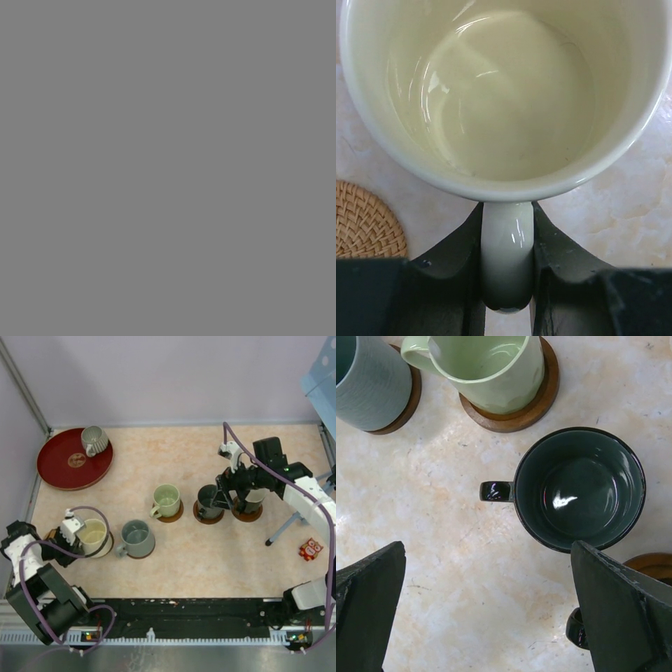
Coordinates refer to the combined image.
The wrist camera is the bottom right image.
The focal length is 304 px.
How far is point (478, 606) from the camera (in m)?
0.33
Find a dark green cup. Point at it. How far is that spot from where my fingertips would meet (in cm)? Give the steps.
Where the fingertips would meet: pixel (487, 547), depth ≈ 14.9 cm
Dark green cup: pixel (579, 489), depth ≈ 29.0 cm
Forward = object depth - fingertip depth = 29.0 - 14.9 = 14.1 cm
Right of the fingertips ≈ 8.4 cm
Down from the fingertips ≈ -3.6 cm
Total distance = sqrt(forward^2 + right^2 + down^2) = sqrt(14.1^2 + 8.4^2 + (-3.6)^2) = 16.8 cm
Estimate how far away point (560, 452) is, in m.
0.25
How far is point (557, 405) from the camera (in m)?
0.31
